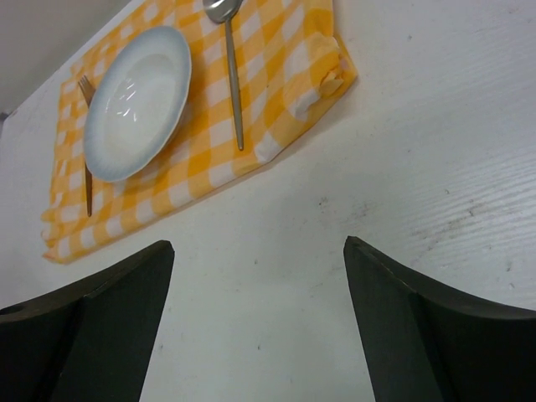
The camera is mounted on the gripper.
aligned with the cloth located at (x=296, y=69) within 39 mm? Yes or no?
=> yes
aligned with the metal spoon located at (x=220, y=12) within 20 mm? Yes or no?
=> no
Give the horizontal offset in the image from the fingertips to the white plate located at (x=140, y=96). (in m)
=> left by 0.148
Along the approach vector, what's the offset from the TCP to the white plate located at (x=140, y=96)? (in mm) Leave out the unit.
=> 269
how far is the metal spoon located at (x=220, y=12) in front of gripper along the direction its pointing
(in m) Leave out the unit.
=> 0.299
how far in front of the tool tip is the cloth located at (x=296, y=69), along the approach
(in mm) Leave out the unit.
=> 150
